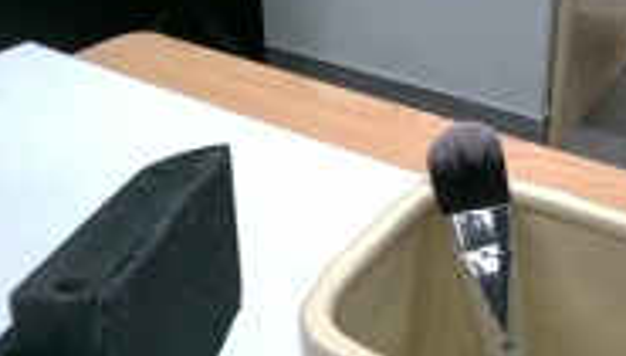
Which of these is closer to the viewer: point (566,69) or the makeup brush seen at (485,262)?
the makeup brush seen at (485,262)
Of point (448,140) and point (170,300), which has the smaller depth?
point (170,300)
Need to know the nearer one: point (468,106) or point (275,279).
point (275,279)
